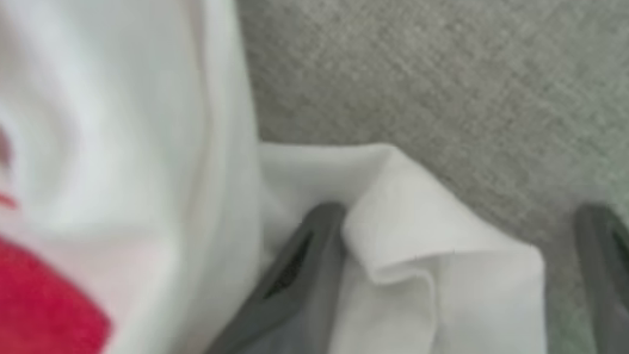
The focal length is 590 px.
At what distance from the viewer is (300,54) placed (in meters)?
0.08

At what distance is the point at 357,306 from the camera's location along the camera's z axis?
0.316 feet

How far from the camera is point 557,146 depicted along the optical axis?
8.1 centimetres

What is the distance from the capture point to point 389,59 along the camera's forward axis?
0.270 feet

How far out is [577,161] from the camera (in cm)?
8.1

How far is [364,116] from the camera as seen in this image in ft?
0.28

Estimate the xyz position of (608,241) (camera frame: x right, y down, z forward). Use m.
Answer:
(0.043, 0.009, 0.078)

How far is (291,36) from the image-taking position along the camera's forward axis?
0.275ft

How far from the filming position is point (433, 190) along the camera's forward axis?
0.281ft

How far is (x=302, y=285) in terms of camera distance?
0.09 meters
